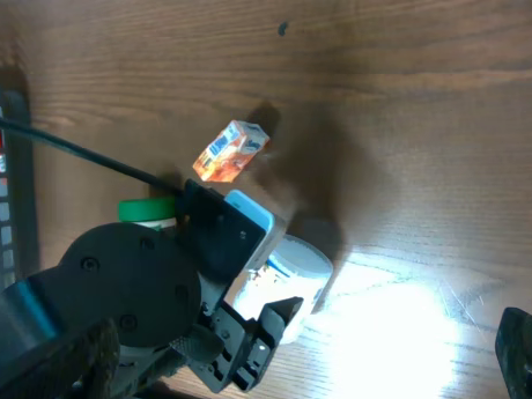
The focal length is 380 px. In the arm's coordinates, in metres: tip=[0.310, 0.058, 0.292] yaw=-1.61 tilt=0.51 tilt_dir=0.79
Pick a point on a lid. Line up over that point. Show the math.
Lid: pixel (300, 260)
Spot straight below the gripper: (418, 216)
Gap right in the picture ~ -0.107 m
Gap up in the picture ~ -0.044 m
Picture right, in the arm's axes = (cos(yaw), sin(yaw)) = (cos(-1.61), sin(-1.61)) = (-0.039, -0.999)
Picture up, in the arm's axes = (-sin(yaw), cos(yaw)) = (0.999, -0.039)
Move = gap right * picture right + gap up * picture up = -0.107 * (-0.039, -0.999) + (-0.044) * (0.999, -0.039) = (-0.040, 0.109) m
Goal = tip + move = (0.310, 0.058) + (-0.040, 0.109) = (0.270, 0.167) m
Length of the move = sqrt((-0.040)**2 + 0.109**2) = 0.116 m
Lined up before the move (within 0.02 m)? 0.116 >= 0.02, so no
